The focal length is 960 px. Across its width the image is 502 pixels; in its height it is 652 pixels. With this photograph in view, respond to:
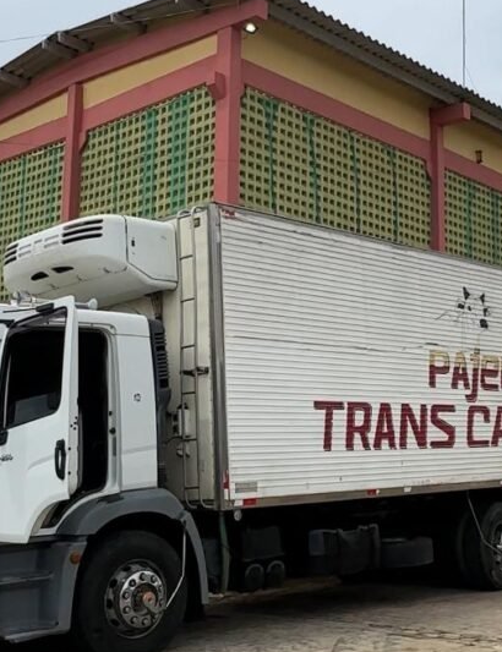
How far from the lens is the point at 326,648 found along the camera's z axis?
7880 millimetres

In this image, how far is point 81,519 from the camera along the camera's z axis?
713 centimetres

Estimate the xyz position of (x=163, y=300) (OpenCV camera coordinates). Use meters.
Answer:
(-0.76, -0.21, 8.50)

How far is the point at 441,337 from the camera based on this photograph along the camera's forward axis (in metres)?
10.4

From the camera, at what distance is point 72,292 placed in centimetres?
865

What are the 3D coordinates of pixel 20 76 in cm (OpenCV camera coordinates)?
(-367, -396, 1608)

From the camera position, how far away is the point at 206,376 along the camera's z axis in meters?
8.04

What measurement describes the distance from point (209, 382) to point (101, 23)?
799cm

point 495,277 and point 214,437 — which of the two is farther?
point 495,277

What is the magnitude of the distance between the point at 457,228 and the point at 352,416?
25.1 ft

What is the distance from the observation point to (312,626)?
30.0 feet

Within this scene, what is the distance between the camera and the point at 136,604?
7.49m

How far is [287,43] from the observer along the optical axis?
13.6 metres

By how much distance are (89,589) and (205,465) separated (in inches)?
56.3

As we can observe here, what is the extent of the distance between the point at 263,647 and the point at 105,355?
2.84 m

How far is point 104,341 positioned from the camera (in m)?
7.67

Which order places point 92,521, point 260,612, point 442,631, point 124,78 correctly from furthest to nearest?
1. point 124,78
2. point 260,612
3. point 442,631
4. point 92,521

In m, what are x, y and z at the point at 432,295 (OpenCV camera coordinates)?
(1.98, -0.32, 10.38)

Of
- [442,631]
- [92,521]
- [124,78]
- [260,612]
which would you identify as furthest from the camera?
[124,78]

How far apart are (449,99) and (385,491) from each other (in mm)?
8281

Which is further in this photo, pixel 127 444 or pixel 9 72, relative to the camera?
pixel 9 72

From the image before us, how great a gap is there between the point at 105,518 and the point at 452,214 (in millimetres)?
10305

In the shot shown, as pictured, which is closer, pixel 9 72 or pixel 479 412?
pixel 479 412
